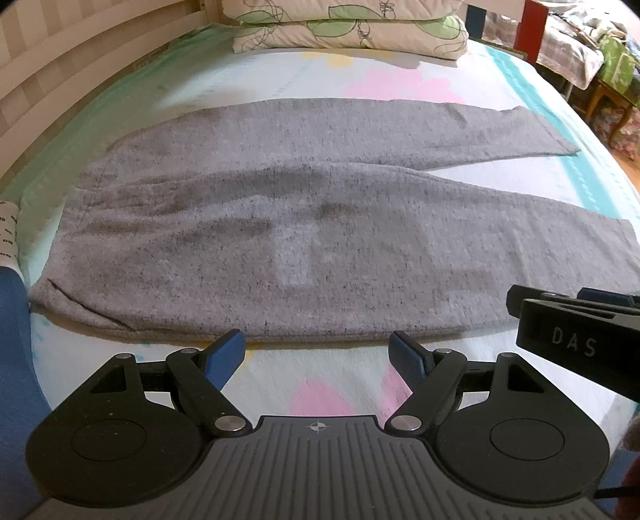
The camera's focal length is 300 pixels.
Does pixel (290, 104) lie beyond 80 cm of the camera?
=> No.
